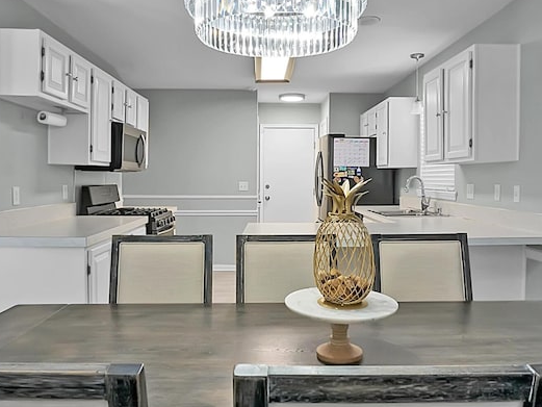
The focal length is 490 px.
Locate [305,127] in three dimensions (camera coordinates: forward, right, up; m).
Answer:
(7.43, 0.52, 1.15)

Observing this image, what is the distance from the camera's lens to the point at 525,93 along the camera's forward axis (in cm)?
306

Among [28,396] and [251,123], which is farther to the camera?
[251,123]

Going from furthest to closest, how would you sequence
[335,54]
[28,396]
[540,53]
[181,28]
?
[335,54] > [181,28] > [540,53] > [28,396]

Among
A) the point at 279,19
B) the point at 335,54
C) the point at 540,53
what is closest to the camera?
the point at 279,19

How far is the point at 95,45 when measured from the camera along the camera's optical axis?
171 inches

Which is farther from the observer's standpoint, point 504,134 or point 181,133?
point 181,133

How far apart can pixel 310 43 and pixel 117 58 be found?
3.29m

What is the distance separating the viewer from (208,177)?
249 inches

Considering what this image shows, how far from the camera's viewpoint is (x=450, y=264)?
1967 mm

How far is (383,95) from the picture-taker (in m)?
6.42

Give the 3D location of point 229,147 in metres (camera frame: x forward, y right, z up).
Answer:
(6.32, -0.54, 0.72)

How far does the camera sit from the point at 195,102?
628 cm

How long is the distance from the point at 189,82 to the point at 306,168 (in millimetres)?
2402

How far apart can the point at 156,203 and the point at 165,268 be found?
4.47 meters

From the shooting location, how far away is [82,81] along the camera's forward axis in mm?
3543

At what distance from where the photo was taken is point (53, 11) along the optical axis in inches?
136

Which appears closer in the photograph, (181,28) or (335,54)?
(181,28)

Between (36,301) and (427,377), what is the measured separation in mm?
2673

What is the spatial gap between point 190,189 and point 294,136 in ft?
6.54

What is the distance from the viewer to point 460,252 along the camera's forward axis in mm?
1966

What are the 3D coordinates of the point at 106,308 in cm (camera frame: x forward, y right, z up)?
(173, -58, -37)

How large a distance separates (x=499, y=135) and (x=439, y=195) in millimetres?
1436
